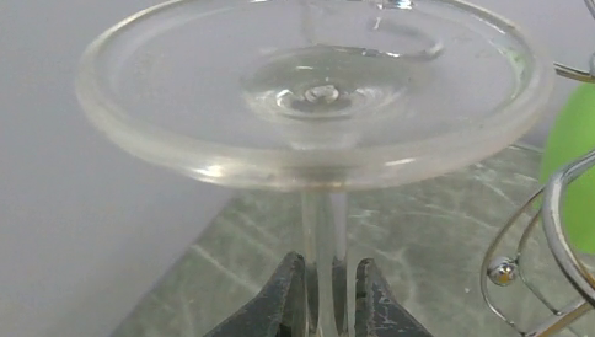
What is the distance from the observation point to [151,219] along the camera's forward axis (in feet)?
1.58

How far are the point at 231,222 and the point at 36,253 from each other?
0.22 meters

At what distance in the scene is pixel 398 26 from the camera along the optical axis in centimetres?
14.8

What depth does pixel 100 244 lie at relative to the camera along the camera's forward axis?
0.43m

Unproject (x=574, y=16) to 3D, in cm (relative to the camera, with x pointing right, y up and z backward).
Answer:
(32.8, 18.0, -60.5)

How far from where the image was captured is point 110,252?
44.3cm

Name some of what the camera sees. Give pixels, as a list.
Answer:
- clear wine glass (314, 81)

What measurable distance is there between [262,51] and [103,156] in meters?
0.30

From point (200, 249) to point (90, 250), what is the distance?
0.431 ft

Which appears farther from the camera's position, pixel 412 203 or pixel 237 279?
pixel 412 203

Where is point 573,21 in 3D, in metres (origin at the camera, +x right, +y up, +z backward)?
(0.328, 0.175, -0.608)

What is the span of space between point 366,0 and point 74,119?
277 millimetres

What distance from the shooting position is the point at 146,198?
469 millimetres

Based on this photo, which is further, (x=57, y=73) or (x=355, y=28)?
(x=57, y=73)

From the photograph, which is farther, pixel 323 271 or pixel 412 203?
pixel 412 203

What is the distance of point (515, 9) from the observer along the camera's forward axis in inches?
24.91

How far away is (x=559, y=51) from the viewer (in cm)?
63.3

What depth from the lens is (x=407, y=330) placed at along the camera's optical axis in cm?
9.1
